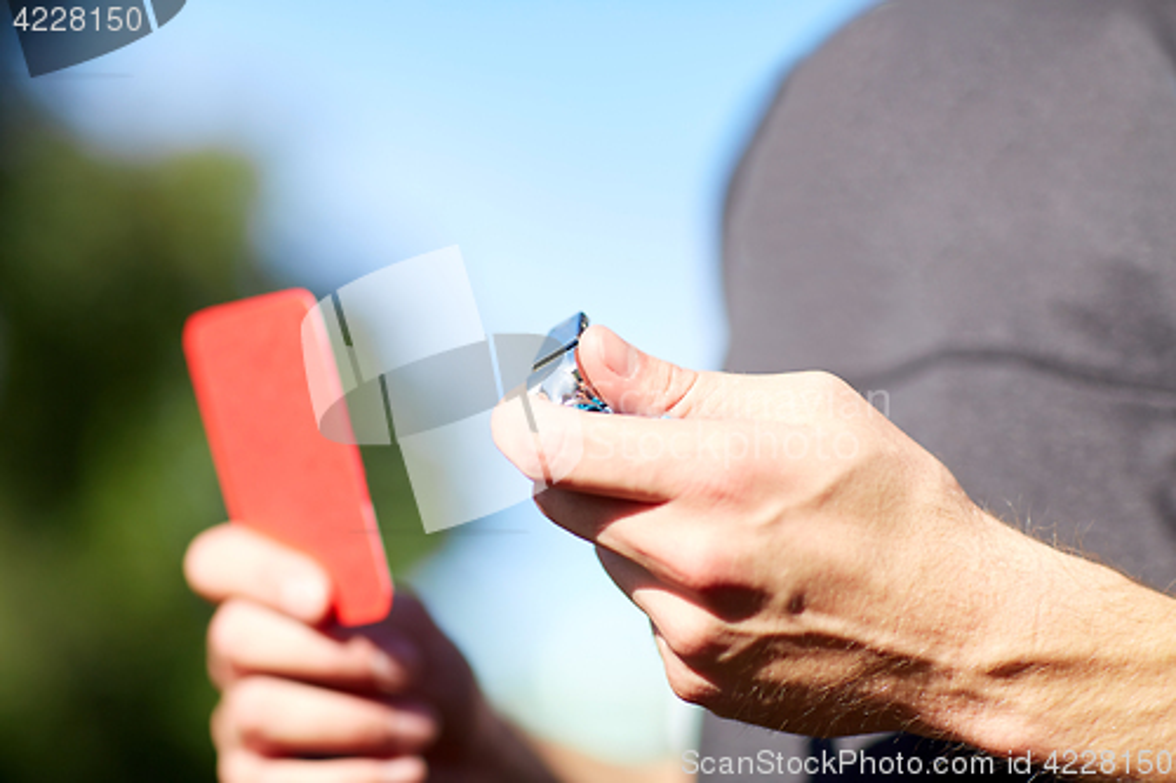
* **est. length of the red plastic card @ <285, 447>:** 0.102 metres
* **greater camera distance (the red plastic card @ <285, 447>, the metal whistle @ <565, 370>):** the red plastic card
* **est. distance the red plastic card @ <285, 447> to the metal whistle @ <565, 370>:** 0.092 metres
